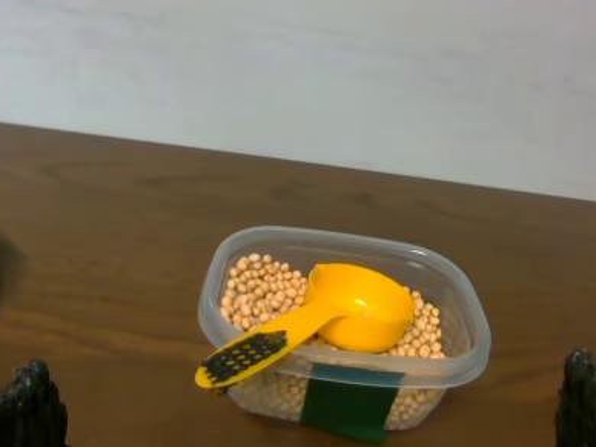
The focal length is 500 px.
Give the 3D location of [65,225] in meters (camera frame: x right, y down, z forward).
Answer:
(-0.203, 0.001, 0.436)

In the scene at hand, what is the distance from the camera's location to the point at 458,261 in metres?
0.46

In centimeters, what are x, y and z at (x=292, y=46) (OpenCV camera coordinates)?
(-0.6, -19.3, 55.1)

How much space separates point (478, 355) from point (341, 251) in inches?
4.50

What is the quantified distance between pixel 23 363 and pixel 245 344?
167mm

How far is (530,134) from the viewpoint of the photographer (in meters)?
0.60

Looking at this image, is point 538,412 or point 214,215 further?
point 214,215

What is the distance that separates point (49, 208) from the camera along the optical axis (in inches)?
18.05

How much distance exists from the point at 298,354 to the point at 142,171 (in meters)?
0.37

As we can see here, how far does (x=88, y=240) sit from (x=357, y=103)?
0.33 metres

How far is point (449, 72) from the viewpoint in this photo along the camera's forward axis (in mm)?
563

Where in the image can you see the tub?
(460, 346)

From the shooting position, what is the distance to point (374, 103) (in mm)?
581

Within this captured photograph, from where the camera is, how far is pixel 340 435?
11.11 inches

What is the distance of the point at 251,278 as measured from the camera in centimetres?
30.1

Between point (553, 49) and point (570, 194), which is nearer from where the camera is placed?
point (553, 49)

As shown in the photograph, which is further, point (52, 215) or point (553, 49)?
point (553, 49)

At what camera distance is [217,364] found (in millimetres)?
208
